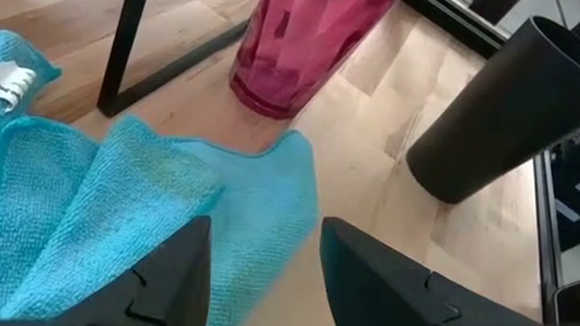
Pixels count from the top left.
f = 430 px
[request] How far off is the mid-sized black cup at x=549, y=86 from whoever took this picture? A rough figure will do.
[reply] 10 inches
[request] Please say if the mid-sized black cup at x=549, y=86 is on the left or right of the tool.
[reply] Right
